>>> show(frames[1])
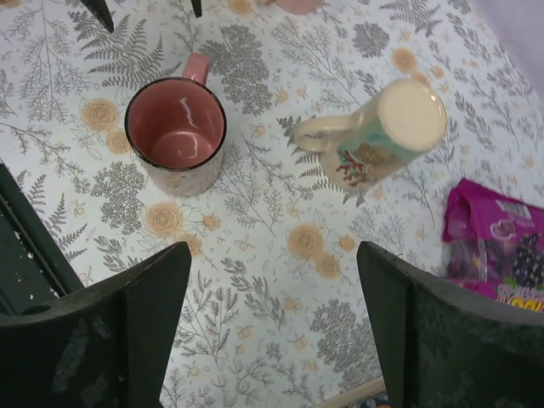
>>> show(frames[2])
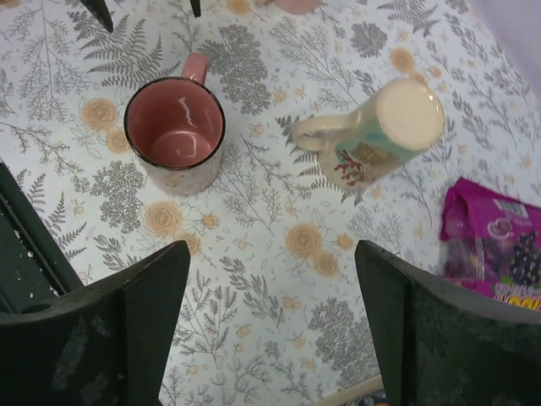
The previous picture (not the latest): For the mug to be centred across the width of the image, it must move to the left.
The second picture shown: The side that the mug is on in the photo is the right.
